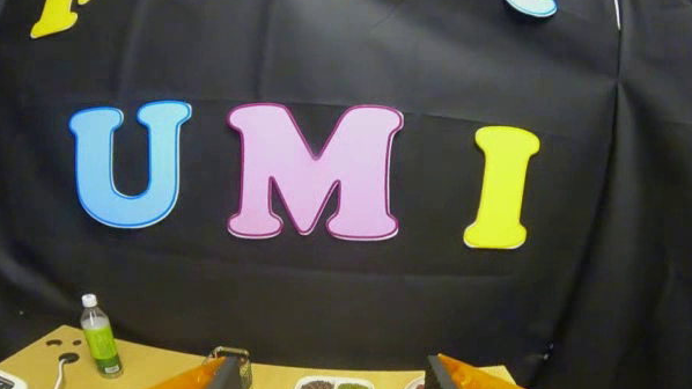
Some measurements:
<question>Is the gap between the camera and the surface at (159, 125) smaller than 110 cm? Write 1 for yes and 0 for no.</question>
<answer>1</answer>
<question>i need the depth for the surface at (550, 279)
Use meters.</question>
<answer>Approximately 0.848 m.</answer>
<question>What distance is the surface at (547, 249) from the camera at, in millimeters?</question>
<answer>Approximately 839 mm.</answer>
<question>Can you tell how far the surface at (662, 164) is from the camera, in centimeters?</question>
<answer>Approximately 71.4 cm.</answer>
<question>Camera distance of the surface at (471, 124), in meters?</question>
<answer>Approximately 0.797 m.</answer>
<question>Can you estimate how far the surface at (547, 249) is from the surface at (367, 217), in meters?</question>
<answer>Approximately 0.468 m.</answer>
